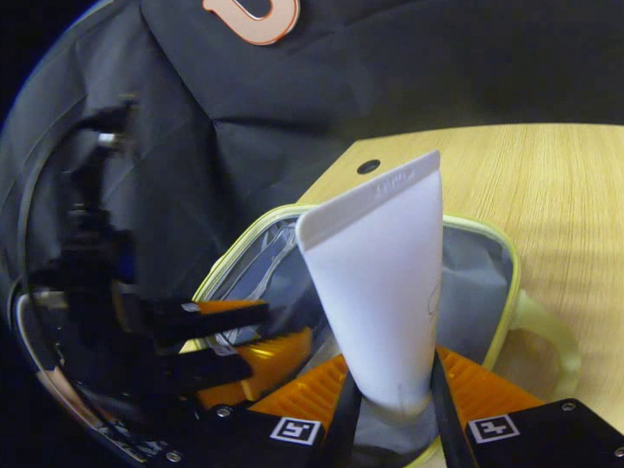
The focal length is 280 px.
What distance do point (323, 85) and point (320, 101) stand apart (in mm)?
50

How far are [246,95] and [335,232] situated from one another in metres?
0.70

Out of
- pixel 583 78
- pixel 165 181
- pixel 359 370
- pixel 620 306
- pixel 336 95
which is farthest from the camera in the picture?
pixel 165 181

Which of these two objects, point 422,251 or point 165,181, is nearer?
point 422,251

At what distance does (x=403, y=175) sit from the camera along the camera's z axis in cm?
6.9

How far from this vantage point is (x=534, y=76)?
241 millimetres

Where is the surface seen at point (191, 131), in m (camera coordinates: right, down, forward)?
(-0.401, -0.348, 0.756)

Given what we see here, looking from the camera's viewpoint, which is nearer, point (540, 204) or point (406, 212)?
point (406, 212)

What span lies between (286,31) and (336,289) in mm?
556

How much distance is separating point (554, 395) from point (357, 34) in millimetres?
586

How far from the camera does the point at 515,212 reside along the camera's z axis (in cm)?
26.2

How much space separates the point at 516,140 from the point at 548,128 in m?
0.07

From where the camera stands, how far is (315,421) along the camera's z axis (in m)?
0.07

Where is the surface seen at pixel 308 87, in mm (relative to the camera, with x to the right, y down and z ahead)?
(-30, -347, 512)

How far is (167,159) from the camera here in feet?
2.40

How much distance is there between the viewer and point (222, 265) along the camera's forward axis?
0.42 meters

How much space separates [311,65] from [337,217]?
1.750 ft

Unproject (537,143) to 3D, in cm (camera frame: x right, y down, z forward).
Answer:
(34.2, -16.8, 30.3)

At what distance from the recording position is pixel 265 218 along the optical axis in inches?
18.19

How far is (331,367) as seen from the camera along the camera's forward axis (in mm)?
120

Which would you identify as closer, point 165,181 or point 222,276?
point 222,276

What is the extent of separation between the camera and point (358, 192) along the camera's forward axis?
0.212ft

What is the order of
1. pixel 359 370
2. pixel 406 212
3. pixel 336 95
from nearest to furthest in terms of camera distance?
1. pixel 406 212
2. pixel 359 370
3. pixel 336 95
